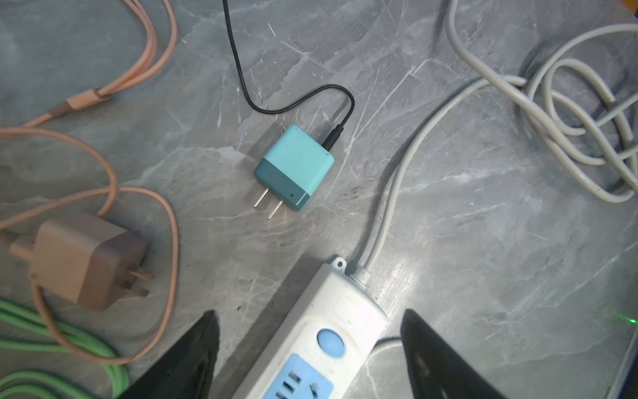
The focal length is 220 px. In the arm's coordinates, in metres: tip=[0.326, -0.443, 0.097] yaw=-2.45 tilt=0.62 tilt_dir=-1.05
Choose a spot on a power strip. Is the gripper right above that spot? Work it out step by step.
Power strip: at (344, 300)
Where the gripper would land: (300, 281)
Gap right in the picture ≈ 0.027 m
Gap up in the picture ≈ -0.007 m
Picture right, in the arm's axes = (cos(yaw), sin(yaw)) = (cos(-2.45), sin(-2.45)) = (-0.770, -0.638)
Picture up, in the arm's axes = (-sin(yaw), cos(yaw)) = (0.638, -0.770)
Move = gap right × picture right + gap up × picture up = 0.027 × (-0.770, -0.638) + (-0.007) × (0.638, -0.770) = (-0.025, -0.012) m
New position = tip + move = (0.326, -0.443) + (-0.025, -0.012) = (0.301, -0.455) m
Length of the move = √((-0.025)² + (-0.012)²) = 0.028 m
Lined up (within 0.02 m)? 0.028 ≥ 0.02, so no
